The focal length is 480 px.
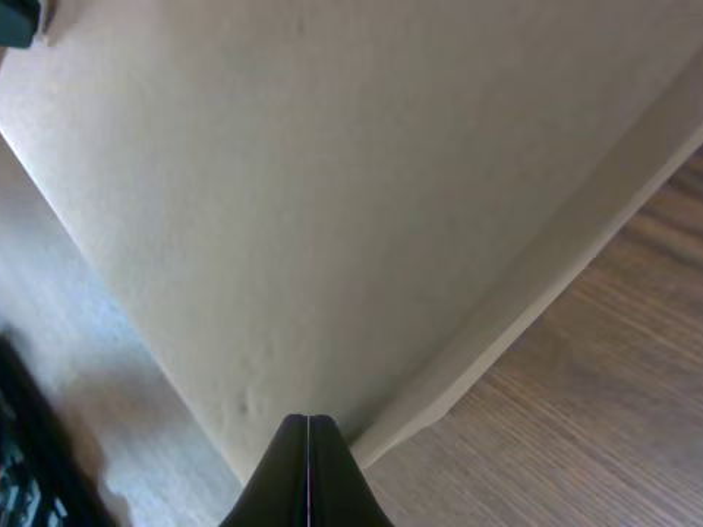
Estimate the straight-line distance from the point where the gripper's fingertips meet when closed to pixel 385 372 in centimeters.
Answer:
2.7

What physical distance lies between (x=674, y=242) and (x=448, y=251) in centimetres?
8.9

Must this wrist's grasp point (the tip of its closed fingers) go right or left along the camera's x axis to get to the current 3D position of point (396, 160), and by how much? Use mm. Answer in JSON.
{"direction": "right", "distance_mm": 20}

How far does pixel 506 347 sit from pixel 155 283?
0.419 feet

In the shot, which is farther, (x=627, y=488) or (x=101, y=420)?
(x=101, y=420)

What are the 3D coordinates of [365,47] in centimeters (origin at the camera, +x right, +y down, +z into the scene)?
(0.4, -5.8, 12.9)

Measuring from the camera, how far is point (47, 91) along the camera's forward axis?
16.4cm

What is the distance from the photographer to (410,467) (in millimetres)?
202

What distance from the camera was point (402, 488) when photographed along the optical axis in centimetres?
20.4

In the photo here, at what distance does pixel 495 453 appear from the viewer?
18.4cm

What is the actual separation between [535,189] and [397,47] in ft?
0.17

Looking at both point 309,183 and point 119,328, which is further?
point 119,328

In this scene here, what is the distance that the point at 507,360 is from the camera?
0.18 m

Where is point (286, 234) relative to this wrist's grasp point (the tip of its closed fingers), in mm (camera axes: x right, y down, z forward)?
(-10, -42, 36)

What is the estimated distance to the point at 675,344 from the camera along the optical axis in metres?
0.16

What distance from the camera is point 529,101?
0.12m

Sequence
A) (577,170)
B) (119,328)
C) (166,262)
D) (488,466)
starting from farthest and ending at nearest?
(119,328)
(488,466)
(166,262)
(577,170)

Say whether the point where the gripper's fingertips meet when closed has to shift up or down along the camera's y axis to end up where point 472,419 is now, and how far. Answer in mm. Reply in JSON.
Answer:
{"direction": "down", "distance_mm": 26}

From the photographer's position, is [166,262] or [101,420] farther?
[101,420]

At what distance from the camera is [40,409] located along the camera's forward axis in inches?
15.00

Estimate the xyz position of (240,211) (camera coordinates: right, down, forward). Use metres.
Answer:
(-0.032, -0.015, 0.137)

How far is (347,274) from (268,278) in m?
0.02

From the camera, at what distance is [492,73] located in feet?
0.40

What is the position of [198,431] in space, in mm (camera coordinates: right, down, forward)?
(-90, 99, 273)

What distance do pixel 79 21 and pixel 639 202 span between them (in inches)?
7.79

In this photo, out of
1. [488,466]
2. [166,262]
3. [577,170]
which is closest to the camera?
[577,170]

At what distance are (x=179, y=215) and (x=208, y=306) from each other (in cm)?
3.1
